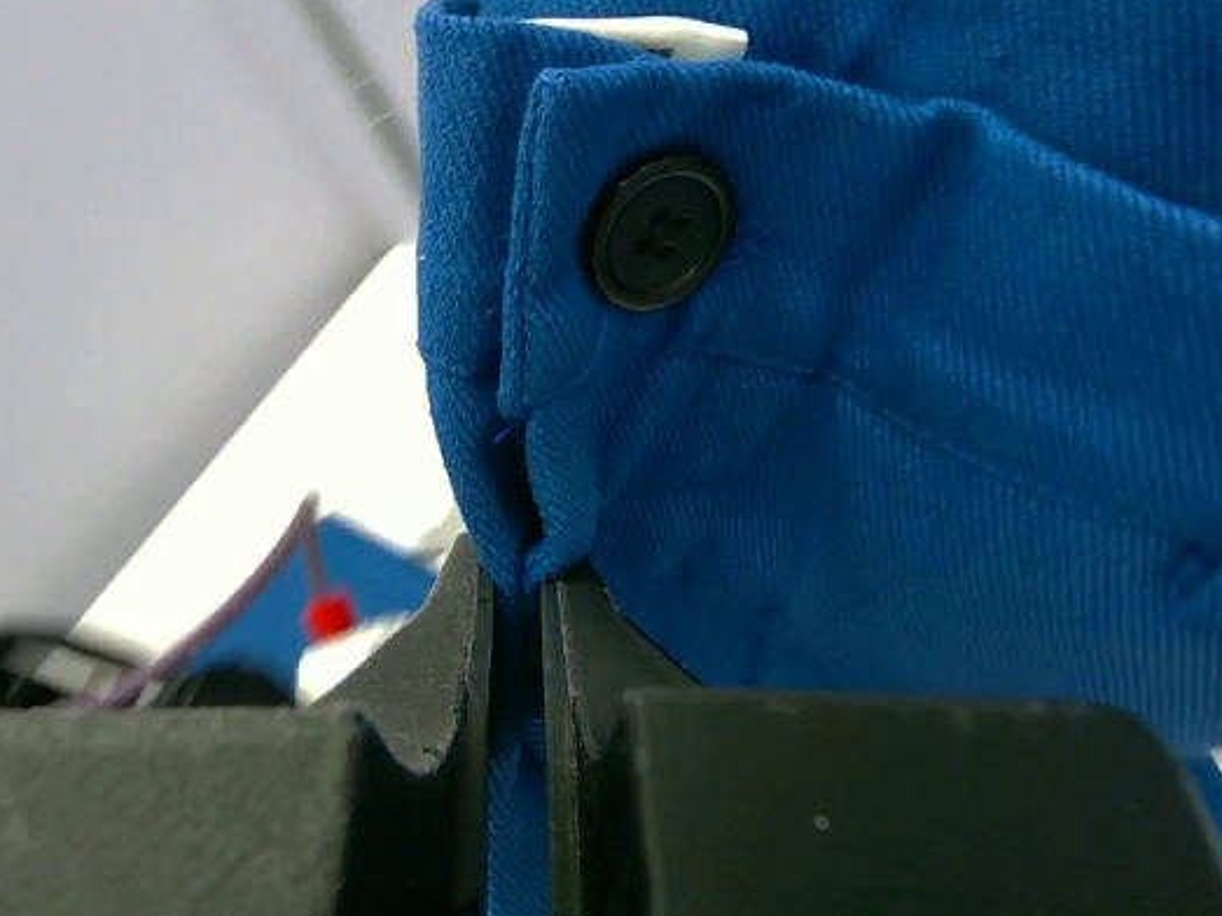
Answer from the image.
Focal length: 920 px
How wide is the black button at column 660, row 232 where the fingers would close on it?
2.1cm
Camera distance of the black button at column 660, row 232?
11.6cm
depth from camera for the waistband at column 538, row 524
12.4cm
